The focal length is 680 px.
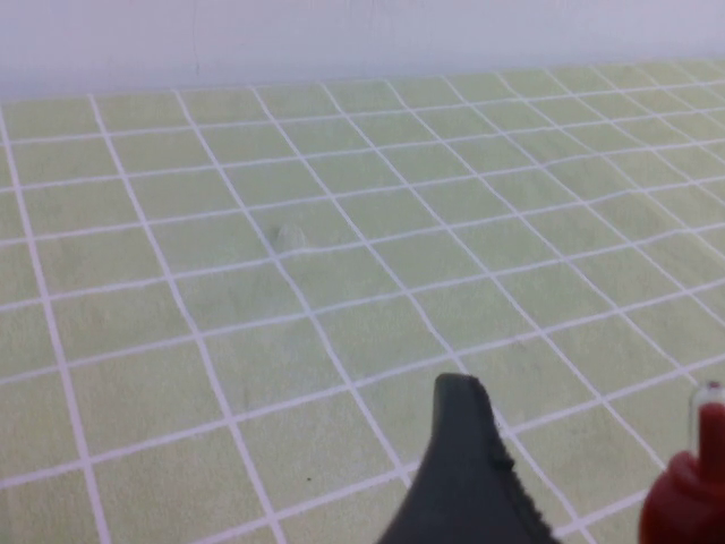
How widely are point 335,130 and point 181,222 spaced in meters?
0.129

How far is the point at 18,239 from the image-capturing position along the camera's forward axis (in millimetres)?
296

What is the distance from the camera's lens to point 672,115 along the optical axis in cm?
50.5

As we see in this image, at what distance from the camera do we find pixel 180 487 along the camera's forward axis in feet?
0.721

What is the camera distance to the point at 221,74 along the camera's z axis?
438mm

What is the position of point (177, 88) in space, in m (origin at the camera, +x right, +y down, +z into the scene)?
(-0.109, -0.117, 0.422)

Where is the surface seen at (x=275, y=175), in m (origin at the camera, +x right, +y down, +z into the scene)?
(-0.043, -0.057, 0.366)

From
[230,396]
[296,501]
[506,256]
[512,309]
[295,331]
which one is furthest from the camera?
[506,256]

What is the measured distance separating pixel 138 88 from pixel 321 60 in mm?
122

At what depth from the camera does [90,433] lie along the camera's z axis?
0.230 metres

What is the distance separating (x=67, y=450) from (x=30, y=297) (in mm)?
76

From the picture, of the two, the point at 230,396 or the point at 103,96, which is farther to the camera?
the point at 103,96

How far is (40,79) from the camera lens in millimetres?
385

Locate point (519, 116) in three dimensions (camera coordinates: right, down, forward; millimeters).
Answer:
(110, -111, 466)

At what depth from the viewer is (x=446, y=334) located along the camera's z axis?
29.3cm

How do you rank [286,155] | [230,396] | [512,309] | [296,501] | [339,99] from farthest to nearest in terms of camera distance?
1. [339,99]
2. [286,155]
3. [512,309]
4. [230,396]
5. [296,501]

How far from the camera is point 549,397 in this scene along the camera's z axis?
0.275m

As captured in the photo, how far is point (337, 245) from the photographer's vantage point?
12.91 inches

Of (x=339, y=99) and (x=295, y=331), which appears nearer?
(x=295, y=331)

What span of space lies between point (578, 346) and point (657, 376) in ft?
0.111

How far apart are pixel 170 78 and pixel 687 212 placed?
317 mm

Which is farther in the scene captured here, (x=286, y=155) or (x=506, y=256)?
(x=286, y=155)

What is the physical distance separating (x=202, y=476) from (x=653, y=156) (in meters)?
0.362
